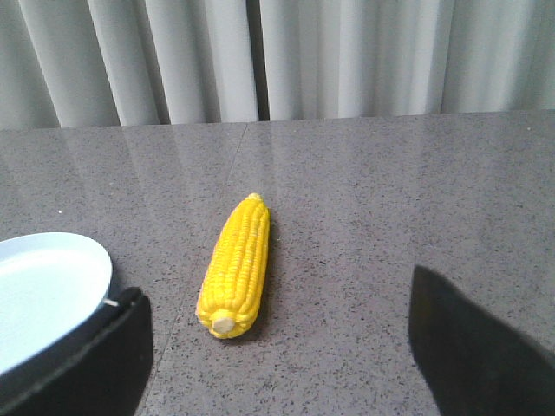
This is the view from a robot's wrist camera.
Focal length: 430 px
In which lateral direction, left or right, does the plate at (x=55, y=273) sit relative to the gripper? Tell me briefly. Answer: It's left for the plate.
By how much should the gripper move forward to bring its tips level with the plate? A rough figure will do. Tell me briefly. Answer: Approx. 10 in.
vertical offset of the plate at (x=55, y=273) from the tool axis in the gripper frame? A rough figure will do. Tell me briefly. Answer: Go 6 in down.
